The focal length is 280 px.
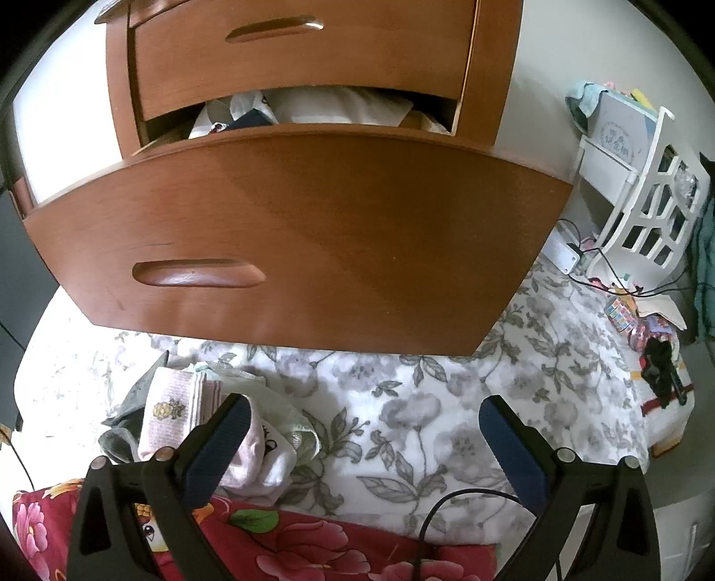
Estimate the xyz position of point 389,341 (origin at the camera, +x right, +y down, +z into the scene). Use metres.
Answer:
(0.019, 0.018, 0.181)

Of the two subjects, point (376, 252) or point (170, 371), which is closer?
point (376, 252)

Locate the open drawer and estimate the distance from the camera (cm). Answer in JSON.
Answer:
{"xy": [291, 233], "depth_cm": 11.6}

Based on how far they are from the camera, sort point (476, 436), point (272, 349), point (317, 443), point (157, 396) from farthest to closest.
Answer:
point (272, 349), point (476, 436), point (317, 443), point (157, 396)

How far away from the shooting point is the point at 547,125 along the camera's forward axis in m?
0.444

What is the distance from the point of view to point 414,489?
0.765 ft

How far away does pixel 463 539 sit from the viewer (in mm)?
182

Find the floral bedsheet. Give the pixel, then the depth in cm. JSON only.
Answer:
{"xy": [425, 402], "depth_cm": 29.3}

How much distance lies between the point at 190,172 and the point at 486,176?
121 millimetres

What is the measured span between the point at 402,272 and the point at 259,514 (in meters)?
0.183

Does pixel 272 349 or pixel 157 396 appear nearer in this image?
pixel 157 396

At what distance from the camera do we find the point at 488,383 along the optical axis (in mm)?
310

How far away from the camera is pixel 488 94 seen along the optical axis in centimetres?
18.7

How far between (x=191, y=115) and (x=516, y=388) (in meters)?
0.605

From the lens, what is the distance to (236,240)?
11.8 cm

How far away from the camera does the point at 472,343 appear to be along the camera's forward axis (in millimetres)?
181

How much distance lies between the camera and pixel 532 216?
0.330ft

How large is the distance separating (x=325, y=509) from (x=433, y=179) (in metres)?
0.278

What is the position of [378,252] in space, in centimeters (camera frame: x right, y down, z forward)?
(0.8, -2.8, 12.4)
